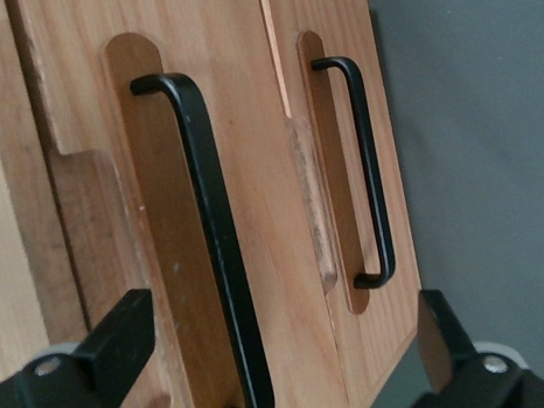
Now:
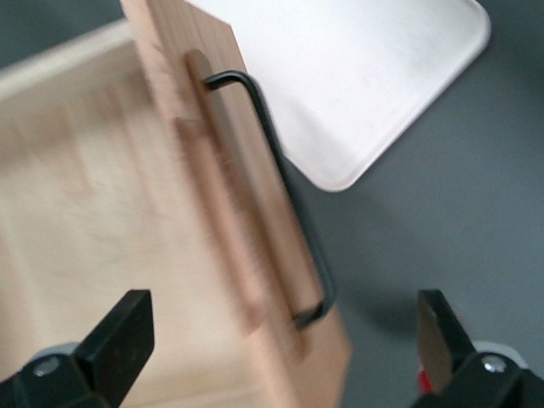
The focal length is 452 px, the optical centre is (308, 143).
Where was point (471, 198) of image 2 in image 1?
out of view
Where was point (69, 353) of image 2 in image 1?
on the gripper
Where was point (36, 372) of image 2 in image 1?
on the gripper
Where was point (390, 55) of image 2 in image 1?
out of view
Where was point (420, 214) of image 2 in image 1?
out of view
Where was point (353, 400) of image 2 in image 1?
out of view
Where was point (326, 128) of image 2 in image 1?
out of view
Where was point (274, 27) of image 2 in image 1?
out of view
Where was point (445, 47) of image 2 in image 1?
out of view
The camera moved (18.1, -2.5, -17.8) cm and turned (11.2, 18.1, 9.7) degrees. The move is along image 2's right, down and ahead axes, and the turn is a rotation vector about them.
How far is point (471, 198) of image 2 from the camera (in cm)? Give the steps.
Match in image 1: out of view, so can't triangulate
Depth by eye ≈ 50.9 cm
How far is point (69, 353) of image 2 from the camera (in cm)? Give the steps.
Match in image 1: it moves with the camera, so can't triangulate
Depth by eye ≈ 10.8 cm
